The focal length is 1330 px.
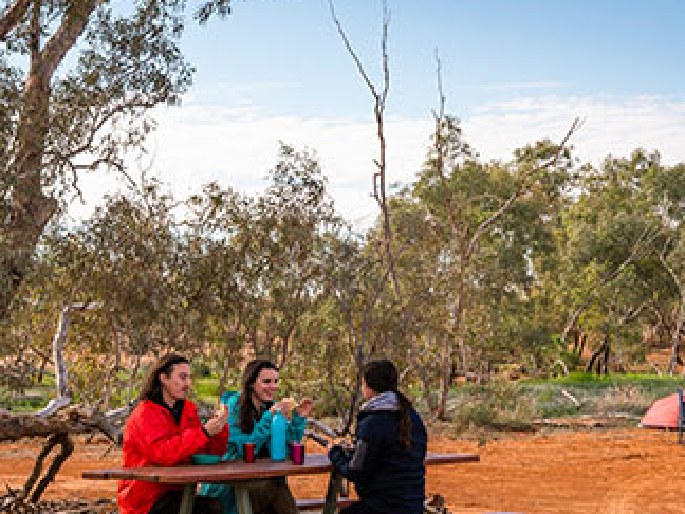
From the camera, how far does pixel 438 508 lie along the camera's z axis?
10.5 meters

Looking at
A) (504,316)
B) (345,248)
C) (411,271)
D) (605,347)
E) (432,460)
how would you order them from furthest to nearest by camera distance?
(605,347), (504,316), (411,271), (345,248), (432,460)

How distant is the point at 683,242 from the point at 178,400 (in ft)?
123

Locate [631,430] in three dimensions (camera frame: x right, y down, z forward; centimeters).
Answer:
(507, 305, 2328)

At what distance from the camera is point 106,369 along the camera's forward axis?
12078 millimetres

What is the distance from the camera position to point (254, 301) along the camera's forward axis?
13148 millimetres

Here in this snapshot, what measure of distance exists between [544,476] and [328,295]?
336 centimetres

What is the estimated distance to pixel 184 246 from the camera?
12.4 m

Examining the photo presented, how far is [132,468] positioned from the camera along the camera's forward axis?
265 inches

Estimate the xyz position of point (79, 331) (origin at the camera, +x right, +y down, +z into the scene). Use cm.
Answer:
(-239, 68, 1217)

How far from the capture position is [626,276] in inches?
1685

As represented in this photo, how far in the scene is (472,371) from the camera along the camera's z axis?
29.6m

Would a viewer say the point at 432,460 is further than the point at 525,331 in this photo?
No

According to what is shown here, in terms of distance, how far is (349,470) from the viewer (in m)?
6.60

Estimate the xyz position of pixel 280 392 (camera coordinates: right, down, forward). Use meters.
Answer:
(-0.84, 1.82, 17.95)

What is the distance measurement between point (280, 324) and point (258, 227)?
4.29ft

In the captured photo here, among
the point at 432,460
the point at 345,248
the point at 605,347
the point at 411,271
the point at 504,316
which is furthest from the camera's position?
the point at 605,347

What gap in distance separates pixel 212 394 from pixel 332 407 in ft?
34.0

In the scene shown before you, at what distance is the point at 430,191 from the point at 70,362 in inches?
1185

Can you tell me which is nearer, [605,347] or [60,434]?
[60,434]

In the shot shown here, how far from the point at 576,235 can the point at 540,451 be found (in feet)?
84.0

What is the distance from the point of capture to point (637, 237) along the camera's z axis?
145ft

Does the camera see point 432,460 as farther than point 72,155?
No
